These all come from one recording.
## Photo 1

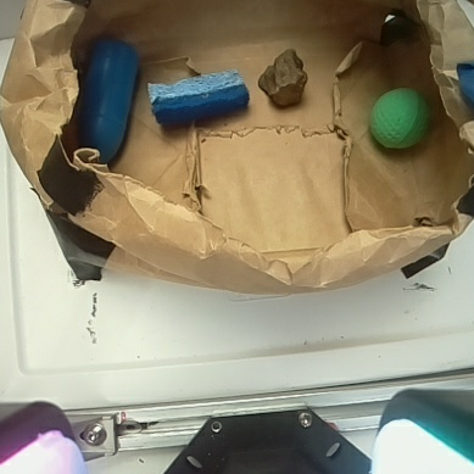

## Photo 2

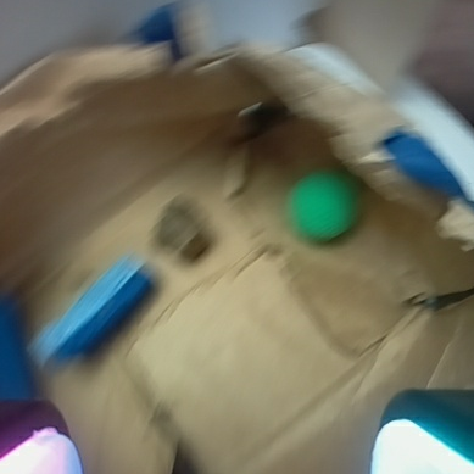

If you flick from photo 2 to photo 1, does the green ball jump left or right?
right
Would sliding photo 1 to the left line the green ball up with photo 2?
yes
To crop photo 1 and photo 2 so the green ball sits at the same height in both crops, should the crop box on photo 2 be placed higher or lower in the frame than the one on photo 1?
lower
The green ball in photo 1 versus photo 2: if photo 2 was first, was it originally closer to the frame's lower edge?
yes
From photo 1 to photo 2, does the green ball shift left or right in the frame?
left
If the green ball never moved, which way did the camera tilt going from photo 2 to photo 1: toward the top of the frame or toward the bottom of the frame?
toward the bottom of the frame
